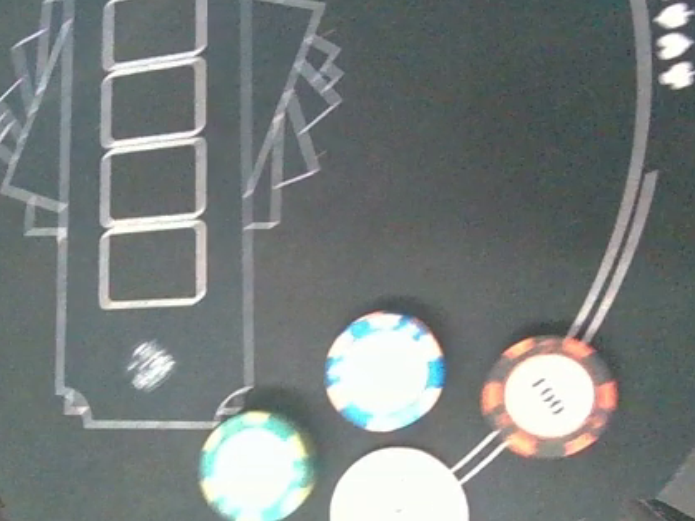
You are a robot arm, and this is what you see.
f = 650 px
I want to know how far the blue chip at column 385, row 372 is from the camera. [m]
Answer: 0.228 m
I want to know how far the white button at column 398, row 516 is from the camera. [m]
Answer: 0.232 m
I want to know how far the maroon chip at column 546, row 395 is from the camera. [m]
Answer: 0.215 m
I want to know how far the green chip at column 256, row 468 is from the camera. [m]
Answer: 0.234 m
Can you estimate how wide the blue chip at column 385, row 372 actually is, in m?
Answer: 0.043 m
